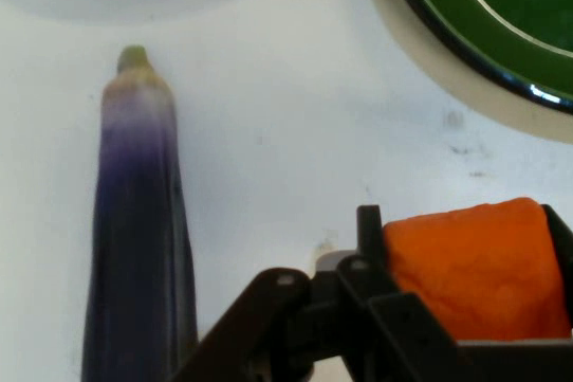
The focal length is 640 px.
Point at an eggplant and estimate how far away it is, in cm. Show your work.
Pixel: (137, 223)
Edge pixels: (94, 213), (186, 220)
Size in the image = √((186 - 94)² + (220 - 213)²) = 92 px
Physical size ≈ 3.8 cm
Distance from the camera = focal length · physical size / size in the image = 640 · 3.8 / 92 = 26.4 cm
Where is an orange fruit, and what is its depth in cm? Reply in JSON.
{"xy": [476, 272], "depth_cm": 15.0}
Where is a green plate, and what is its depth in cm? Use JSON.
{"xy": [507, 12], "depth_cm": 29.5}
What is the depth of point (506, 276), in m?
0.149
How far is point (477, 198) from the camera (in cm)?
28.2
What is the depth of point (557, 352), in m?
0.108
